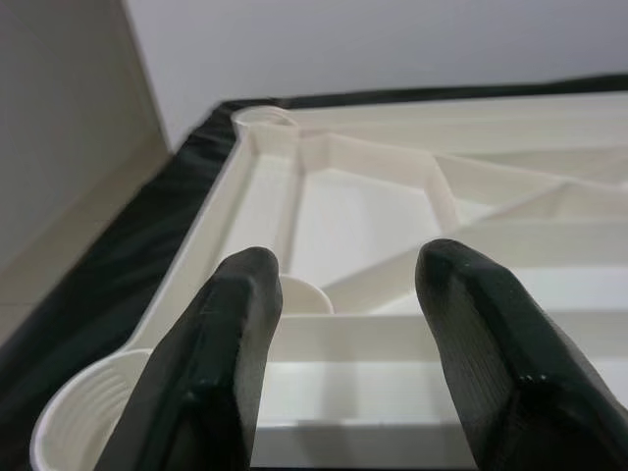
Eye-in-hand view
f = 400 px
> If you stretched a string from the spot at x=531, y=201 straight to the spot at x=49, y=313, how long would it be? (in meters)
0.298
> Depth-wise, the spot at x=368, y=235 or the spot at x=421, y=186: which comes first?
spot at x=368, y=235
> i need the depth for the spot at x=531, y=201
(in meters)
0.255
